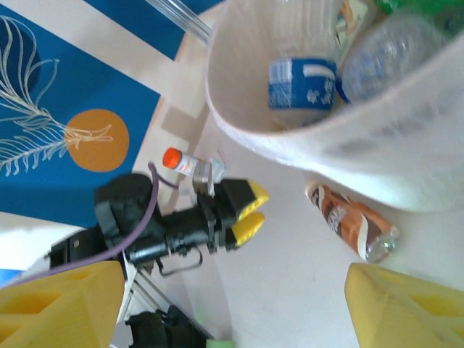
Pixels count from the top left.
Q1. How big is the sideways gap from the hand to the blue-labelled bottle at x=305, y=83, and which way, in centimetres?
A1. Right: 6.3 centimetres.

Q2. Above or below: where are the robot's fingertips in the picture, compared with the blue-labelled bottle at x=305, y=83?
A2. Below.

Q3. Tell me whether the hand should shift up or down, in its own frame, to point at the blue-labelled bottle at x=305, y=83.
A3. Up.

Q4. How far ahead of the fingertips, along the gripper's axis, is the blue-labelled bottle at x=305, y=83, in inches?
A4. 7.6 inches.

